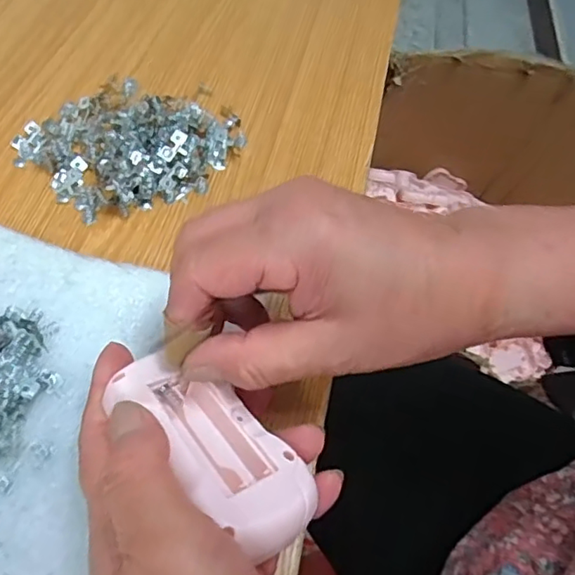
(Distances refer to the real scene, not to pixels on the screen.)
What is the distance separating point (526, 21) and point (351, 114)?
1.765 m

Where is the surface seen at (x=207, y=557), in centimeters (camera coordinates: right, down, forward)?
(-2.3, 7.4, 16.6)

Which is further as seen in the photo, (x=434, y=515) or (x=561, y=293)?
(x=434, y=515)

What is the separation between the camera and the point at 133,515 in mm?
173

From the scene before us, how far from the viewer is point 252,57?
0.424 metres

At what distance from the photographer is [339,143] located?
1.282 feet

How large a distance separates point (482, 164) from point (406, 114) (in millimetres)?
236

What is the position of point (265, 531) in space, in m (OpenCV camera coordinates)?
(-0.009, 0.079, 0.198)

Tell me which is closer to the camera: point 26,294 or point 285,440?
point 285,440

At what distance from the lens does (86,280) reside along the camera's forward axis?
29.4 centimetres

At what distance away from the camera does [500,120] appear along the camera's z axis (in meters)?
1.118

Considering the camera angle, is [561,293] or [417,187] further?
[417,187]

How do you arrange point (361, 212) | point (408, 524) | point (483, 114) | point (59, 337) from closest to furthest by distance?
point (361, 212), point (59, 337), point (408, 524), point (483, 114)

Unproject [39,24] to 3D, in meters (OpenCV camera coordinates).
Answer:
(-0.203, -0.217, 0.418)

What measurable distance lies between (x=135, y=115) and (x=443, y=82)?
2.656ft

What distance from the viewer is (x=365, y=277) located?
0.668ft

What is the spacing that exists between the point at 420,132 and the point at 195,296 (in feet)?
3.349

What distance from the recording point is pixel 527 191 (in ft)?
4.171

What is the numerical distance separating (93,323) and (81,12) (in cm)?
29.6

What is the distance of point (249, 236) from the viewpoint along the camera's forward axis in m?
0.203

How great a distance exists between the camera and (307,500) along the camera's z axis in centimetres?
21.3

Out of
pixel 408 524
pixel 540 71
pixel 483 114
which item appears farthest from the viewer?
pixel 483 114

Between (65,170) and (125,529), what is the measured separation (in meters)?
0.235
